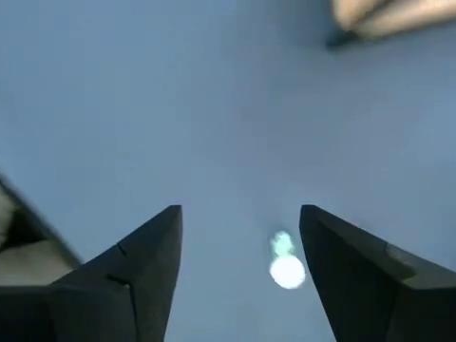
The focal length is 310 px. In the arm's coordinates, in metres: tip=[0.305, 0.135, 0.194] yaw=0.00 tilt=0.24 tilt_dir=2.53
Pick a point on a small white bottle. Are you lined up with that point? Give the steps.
Small white bottle: at (284, 271)
Spot straight below the gripper: (271, 146)
Error right in the image ≈ 0.017 m
Error up in the image ≈ -0.102 m
Image right, in the arm's axes = (cos(yaw), sin(yaw)) = (cos(0.00), sin(0.00)) = (1.000, 0.000)
Image up, in the arm's axes = (-sin(yaw), cos(yaw)) = (0.000, 1.000)
Move = error right × image right + error up × image up = 0.017 × (1.000, 0.000) + (-0.102) × (0.000, 1.000) = (0.017, -0.102) m
Goal = tip + move = (0.305, 0.135) + (0.017, -0.102) = (0.322, 0.033) m
Length of the move = √(0.017² + (-0.102)²) = 0.103 m
Lined up (within 0.02 m)? 0.103 ≥ 0.02, so no
